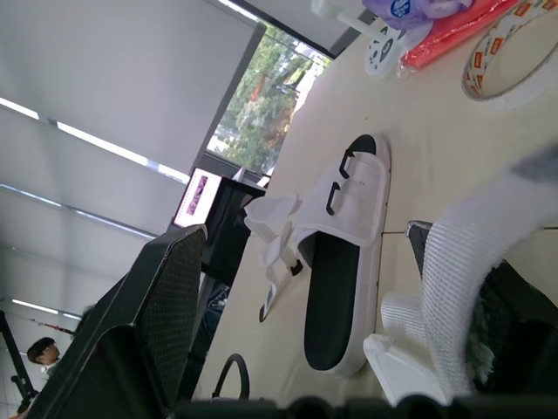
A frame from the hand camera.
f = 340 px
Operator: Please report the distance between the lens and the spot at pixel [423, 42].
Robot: Around 33.7 centimetres
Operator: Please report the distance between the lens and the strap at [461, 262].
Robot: Around 6.9 centimetres
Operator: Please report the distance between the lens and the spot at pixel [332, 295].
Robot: Around 31.3 centimetres
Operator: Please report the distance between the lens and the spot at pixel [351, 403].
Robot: Around 5.0 centimetres
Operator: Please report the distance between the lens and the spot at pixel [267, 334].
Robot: Around 47.2 centimetres
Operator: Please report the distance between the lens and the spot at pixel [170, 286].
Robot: Around 7.4 centimetres
